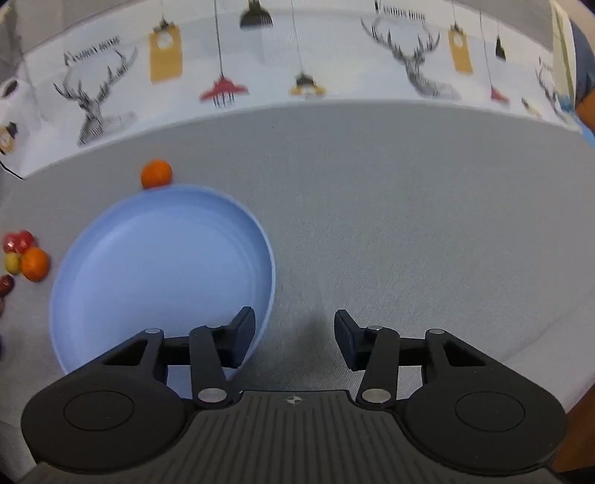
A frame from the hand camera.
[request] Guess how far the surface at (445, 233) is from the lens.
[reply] The camera is separated from the surface at (445, 233) by 25.7 centimeters.
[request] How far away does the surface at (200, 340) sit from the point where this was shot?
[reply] By my estimate, the surface at (200, 340) is 8.8 centimeters from the camera.
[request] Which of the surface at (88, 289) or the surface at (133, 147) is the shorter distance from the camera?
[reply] Comparing how far the surface at (88, 289) and the surface at (133, 147) are from the camera, the nearer is the surface at (88, 289).
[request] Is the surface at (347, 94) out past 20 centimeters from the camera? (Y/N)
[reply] Y
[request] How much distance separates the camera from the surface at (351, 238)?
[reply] From the lens, the surface at (351, 238) is about 24.6 centimeters away.
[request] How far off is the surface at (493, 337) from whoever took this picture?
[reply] From the viewpoint of this photo, the surface at (493, 337) is 18.9 centimeters away.
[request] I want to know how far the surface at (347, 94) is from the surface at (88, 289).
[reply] Taking depth into account, the surface at (347, 94) and the surface at (88, 289) are 48.0 centimeters apart.
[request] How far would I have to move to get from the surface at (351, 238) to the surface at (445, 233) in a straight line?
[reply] Straight-line distance, the surface at (351, 238) to the surface at (445, 233): 10.6 centimeters.
